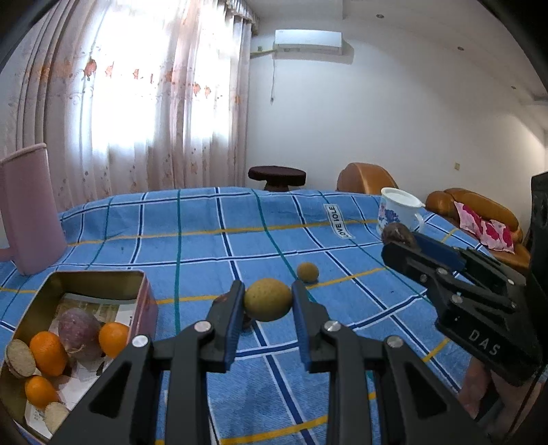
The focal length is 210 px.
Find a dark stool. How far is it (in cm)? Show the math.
Position in the image: (278, 178)
Edge pixels: (248, 176), (305, 181)
Span in the image = √((305 − 248)² + (181 − 176)²) = 57 px
Physical span ≈ 58.0 cm
Distance = focal length × physical span ÷ span in the image = 210 × 58.0 ÷ 57 = 213.7 cm
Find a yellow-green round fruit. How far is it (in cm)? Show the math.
Position in the image: (267, 300)
Edge pixels: (268, 278), (268, 321)
Span in the image = 321 − 278 = 43 px
Physical span ≈ 2.3 cm
Distance = focal length × physical span ÷ span in the image = 210 × 2.3 ÷ 43 = 11.2 cm
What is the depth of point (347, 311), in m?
0.217
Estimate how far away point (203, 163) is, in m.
1.719
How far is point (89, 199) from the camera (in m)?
0.731
